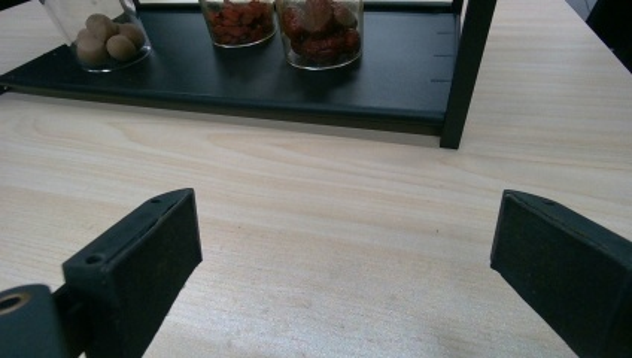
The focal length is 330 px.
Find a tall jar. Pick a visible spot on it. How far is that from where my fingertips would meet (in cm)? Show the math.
Where the fingertips would meet: pixel (341, 197), depth ≈ 11.2 cm
Tall jar: pixel (321, 23), depth ≈ 22.6 cm
Ahead = object depth − fingertip depth = 22.6 − 11.2 = 11.4 cm
Right of the fingertips ≈ -0.5 cm
Down from the fingertips ≈ -11.6 cm
Total distance = √(ahead² + right² + down²) = √(11.4² + (-0.5)² + (-11.6)²) = 16.3 cm
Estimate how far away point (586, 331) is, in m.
0.066
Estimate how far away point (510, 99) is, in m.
0.214
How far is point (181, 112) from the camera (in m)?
0.241
